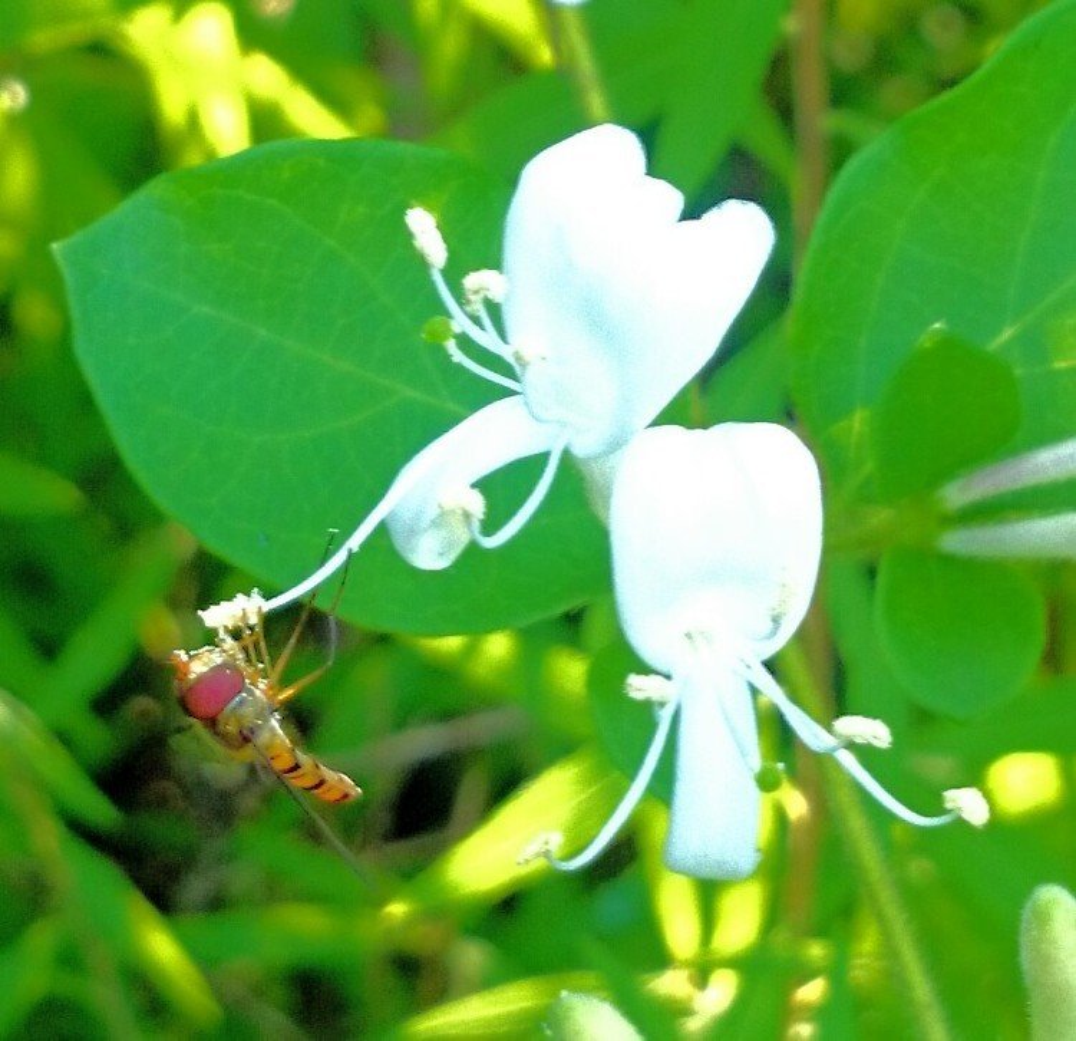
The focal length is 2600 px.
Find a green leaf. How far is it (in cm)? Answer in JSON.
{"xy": [306, 369], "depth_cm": 12.4}
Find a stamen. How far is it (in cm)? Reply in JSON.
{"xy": [838, 751], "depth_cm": 11.0}
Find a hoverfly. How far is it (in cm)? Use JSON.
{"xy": [253, 698], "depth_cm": 14.0}
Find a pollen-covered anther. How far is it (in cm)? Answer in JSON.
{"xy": [234, 612], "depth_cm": 11.5}
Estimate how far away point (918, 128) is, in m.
0.121
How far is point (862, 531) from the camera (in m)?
0.125
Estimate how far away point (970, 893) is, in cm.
14.9
